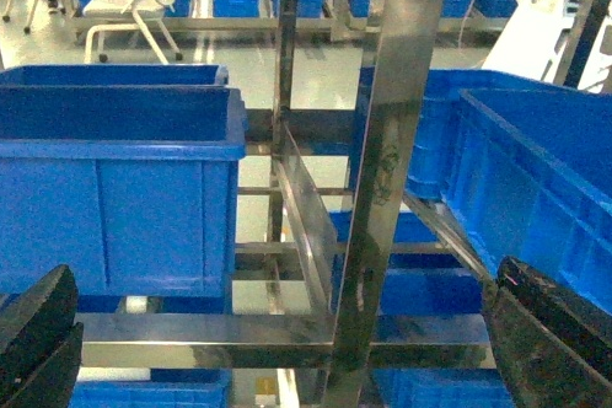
To line up with the large crate located at (47, 183), the gripper must shift left.
Along the gripper's pointing direction, the large crate located at (47, 183) lies ahead of the fingertips by 32.1 cm.
